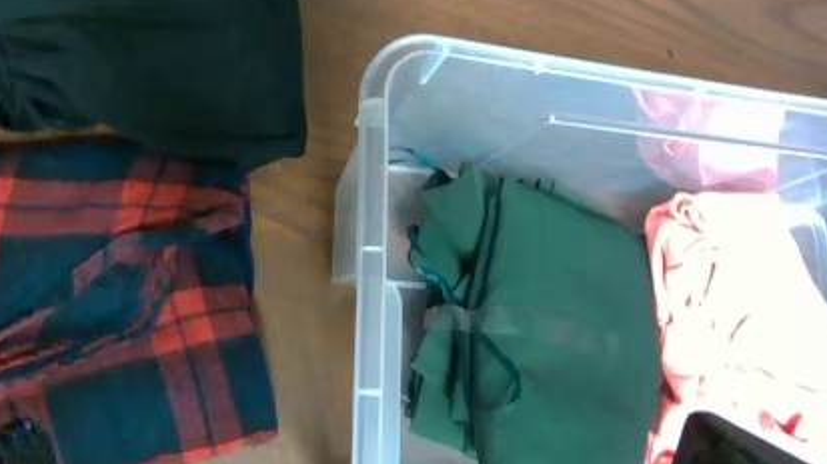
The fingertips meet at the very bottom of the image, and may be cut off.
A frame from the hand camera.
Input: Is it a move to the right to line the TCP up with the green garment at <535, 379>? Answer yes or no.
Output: Yes.
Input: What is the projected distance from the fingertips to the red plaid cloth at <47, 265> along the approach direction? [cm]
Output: 18.8 cm.
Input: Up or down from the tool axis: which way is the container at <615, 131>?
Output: Down.
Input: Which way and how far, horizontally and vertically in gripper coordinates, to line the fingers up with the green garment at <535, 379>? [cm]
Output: Right: 9.1 cm; down: 13.9 cm.
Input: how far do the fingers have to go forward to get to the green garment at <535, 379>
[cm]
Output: 18.2 cm.
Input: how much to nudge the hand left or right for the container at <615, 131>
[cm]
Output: Right: 13.2 cm.
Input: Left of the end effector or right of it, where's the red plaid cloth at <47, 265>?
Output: Left.
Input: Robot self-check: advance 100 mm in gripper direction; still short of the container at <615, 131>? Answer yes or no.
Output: Yes.
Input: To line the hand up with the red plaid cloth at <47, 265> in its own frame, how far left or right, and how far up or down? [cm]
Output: Left: 14.0 cm; down: 7.8 cm.
